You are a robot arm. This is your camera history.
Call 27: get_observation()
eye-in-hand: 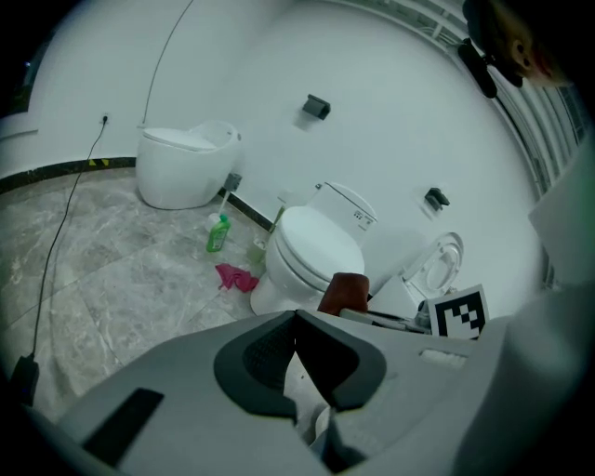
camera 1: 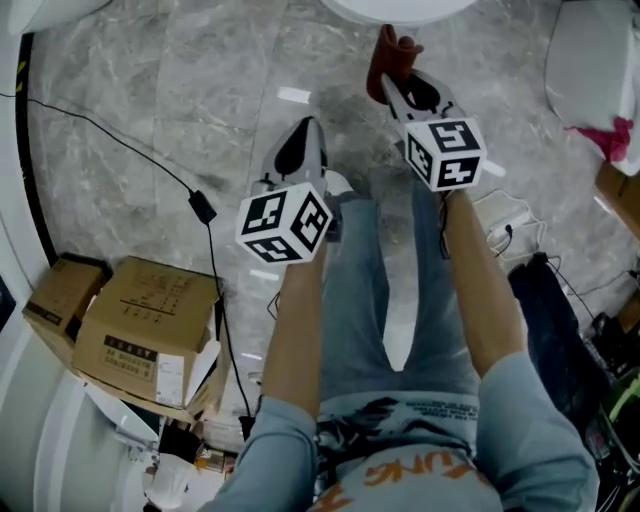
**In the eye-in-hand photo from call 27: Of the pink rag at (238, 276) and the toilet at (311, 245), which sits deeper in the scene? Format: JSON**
{"value": "pink rag"}

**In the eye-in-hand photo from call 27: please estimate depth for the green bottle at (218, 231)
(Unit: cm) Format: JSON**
{"value_cm": 65.2}

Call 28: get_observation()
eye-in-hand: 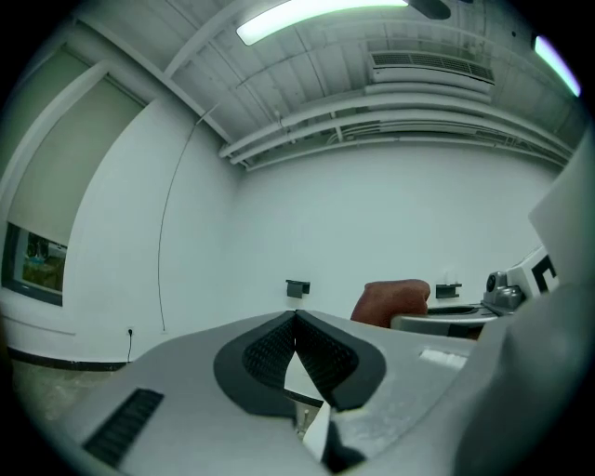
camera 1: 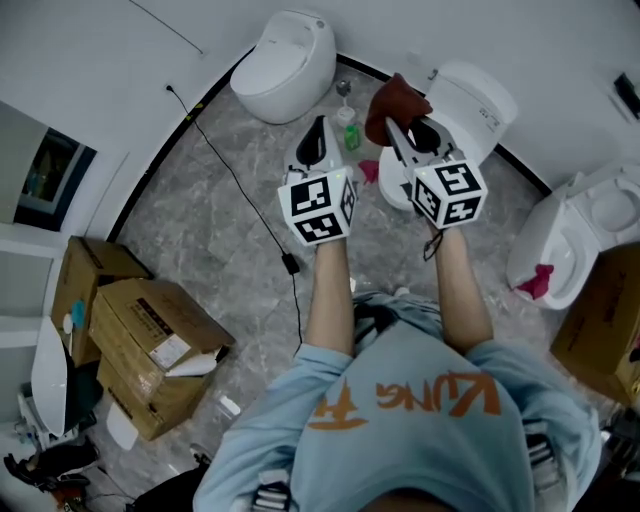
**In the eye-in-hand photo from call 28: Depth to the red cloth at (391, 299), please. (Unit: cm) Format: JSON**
{"value_cm": 13.5}

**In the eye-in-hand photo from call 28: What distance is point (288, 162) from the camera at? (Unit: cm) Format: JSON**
{"value_cm": 167.7}

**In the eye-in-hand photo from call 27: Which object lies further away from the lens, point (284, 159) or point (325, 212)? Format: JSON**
{"value": "point (284, 159)"}

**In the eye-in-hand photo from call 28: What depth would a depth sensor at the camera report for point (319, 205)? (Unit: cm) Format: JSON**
{"value_cm": 130.6}

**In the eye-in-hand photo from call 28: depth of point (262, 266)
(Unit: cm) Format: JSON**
{"value_cm": 138.3}

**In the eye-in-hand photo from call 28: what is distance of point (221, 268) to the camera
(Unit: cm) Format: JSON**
{"value_cm": 162.2}

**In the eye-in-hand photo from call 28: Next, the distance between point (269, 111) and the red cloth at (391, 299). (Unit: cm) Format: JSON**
{"value_cm": 205.4}

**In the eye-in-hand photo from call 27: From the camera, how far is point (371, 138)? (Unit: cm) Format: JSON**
{"value_cm": 82.6}

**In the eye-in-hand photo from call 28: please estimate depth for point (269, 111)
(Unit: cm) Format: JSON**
{"value_cm": 133.0}

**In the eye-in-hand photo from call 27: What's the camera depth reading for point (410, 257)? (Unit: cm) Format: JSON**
{"value_cm": 98.7}

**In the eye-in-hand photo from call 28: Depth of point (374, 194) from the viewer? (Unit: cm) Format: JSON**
{"value_cm": 110.3}

